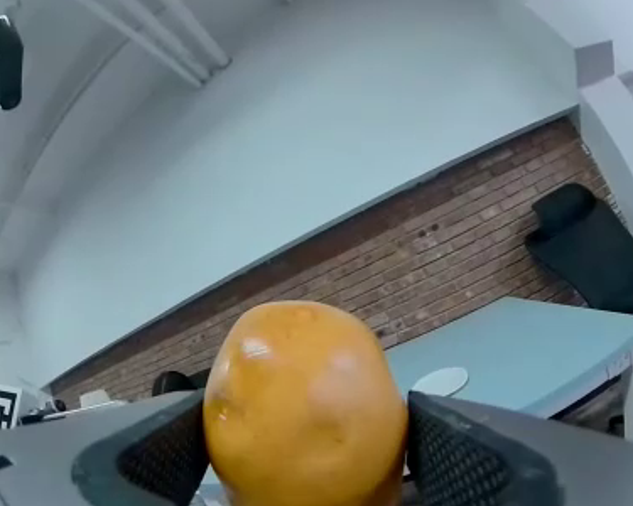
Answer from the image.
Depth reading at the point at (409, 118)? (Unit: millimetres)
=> 1155
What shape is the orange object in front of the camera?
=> Rounded, slightly lumpy
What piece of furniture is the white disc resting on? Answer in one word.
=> Table
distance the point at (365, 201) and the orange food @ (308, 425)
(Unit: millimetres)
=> 1164
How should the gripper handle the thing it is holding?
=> Grip it gently but securely so it doesn't get bruised or slip out.
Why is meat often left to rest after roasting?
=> To keep its juices in
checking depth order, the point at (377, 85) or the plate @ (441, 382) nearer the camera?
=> plate @ (441, 382)
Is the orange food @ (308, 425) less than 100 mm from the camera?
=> Yes.
